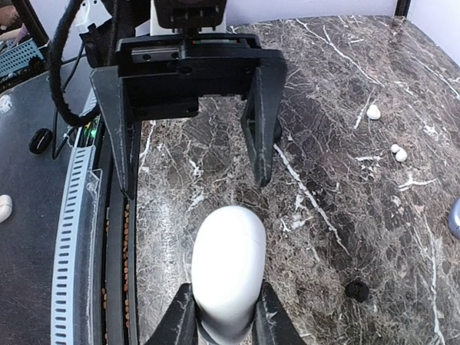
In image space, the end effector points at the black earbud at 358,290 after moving down.
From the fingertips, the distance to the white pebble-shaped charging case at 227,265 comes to 2.6cm.
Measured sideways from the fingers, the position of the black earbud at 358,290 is 14.0cm to the right.
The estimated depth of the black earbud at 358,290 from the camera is 22.9cm.
